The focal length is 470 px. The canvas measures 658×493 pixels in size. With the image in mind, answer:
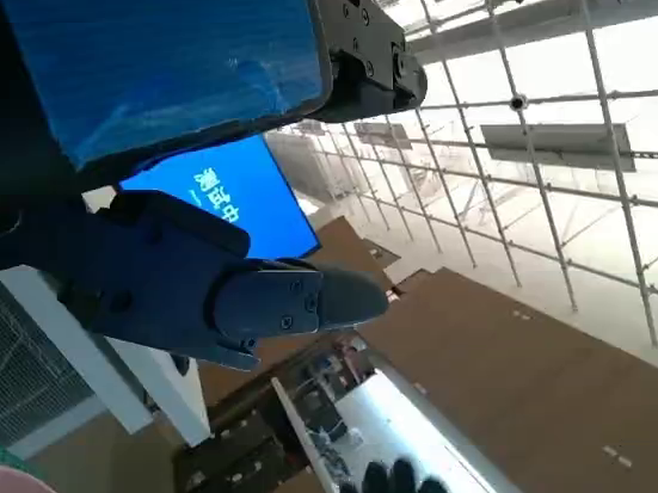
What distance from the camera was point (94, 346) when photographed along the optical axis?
0.814 m

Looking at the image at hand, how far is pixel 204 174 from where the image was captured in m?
1.019

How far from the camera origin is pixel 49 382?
1.064 metres

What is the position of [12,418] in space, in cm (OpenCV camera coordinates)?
(-70.7, 38.4, 105.1)

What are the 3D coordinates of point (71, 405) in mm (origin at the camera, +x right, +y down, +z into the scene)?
(-576, 355, 1050)

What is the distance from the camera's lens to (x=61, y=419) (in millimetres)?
1041

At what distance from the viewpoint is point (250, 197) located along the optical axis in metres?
1.063

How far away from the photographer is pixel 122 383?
85.2 cm

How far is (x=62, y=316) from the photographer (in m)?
0.777

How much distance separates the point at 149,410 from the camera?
0.899 metres

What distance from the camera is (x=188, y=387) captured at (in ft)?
3.228
